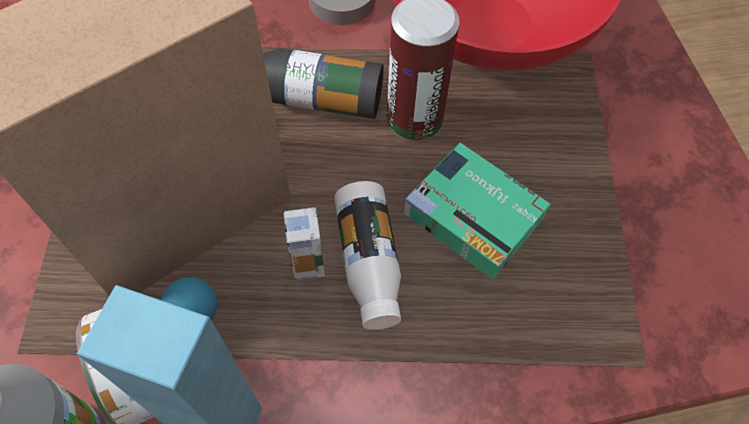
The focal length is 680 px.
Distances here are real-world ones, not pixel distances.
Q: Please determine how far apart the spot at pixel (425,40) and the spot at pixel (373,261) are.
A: About 0.173 m.
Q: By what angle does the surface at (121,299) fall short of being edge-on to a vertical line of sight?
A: About 90 deg.
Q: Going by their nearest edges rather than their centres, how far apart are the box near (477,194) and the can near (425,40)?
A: About 0.031 m.
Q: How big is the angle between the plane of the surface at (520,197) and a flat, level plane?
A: About 0 deg.
